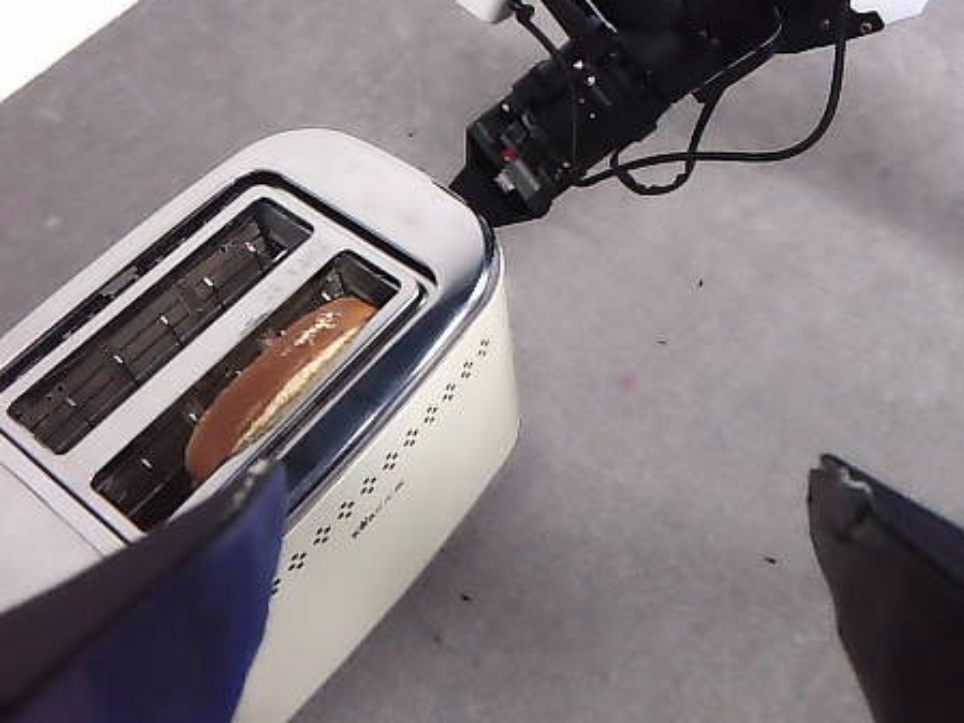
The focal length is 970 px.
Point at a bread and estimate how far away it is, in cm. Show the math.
Location: (254, 402)
Edge pixels: (187, 468), (357, 299)
Size in pixels = √((357 - 187)² + (468 - 299)²) = 240 px
True size ≈ 9.9 cm
Depth = focal length · true size / size in pixels = 970 · 9.9 / 240 = 40.0 cm
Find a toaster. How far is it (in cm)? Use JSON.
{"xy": [44, 460], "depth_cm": 37.9}
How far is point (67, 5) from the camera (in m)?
0.767
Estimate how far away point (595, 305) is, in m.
0.631
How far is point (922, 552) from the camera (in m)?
0.100
